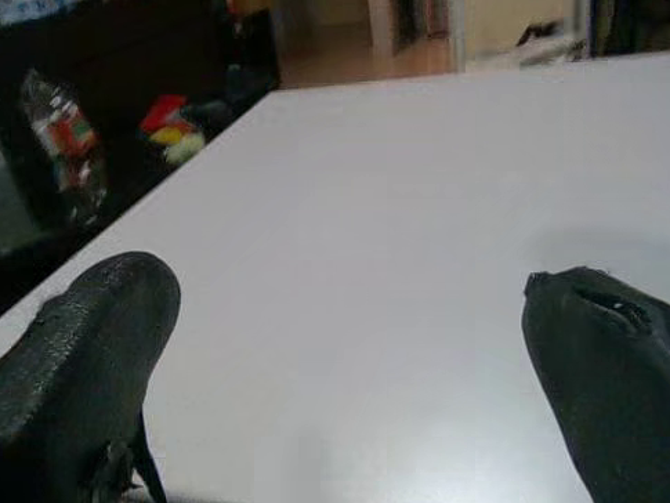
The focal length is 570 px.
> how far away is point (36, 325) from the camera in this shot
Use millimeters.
Point (36, 325) sits about 73 mm away.
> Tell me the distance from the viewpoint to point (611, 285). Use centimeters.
Roughly 8.5 cm from the viewpoint.
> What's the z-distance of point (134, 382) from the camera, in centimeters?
That's 8.1 cm.
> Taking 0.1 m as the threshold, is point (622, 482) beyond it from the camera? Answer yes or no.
No
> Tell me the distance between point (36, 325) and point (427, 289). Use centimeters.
It's about 28.1 cm.
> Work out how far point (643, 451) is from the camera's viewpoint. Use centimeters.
Roughly 7.4 cm from the viewpoint.
